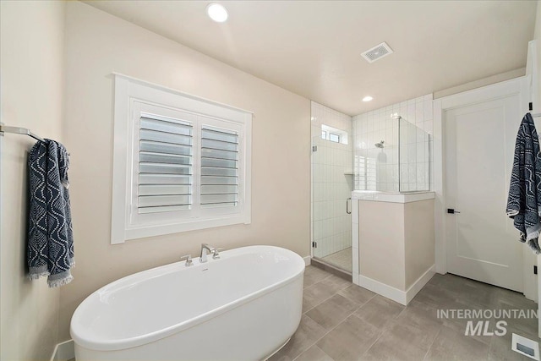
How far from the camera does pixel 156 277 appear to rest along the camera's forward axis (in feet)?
5.10

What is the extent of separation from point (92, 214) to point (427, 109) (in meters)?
4.16

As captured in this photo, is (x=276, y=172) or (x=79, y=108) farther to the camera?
(x=276, y=172)

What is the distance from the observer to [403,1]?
1439mm

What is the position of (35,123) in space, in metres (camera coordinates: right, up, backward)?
(-1.27, 0.31, -1.06)

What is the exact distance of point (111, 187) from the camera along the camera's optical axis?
157 cm

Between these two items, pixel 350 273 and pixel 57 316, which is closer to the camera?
pixel 57 316

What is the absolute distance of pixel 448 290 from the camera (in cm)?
236

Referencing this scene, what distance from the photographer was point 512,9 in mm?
1510

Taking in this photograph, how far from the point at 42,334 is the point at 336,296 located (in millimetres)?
2436

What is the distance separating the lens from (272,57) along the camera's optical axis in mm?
2113

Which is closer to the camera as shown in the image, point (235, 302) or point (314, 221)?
point (235, 302)

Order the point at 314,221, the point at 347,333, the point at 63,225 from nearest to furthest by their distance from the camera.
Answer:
1. the point at 63,225
2. the point at 347,333
3. the point at 314,221

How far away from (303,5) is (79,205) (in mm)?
2257

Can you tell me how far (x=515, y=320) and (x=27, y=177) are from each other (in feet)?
12.7

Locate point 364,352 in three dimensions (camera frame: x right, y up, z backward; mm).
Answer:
(733, -1334, -1524)

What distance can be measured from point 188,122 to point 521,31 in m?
3.11

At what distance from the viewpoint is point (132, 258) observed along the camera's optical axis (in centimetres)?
166

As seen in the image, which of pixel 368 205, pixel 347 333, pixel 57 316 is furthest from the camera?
pixel 368 205

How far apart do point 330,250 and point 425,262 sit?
128 cm

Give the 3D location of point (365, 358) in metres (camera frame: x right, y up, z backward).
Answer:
(0.71, -1.33, -1.47)

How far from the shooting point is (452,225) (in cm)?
273

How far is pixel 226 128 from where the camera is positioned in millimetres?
2197
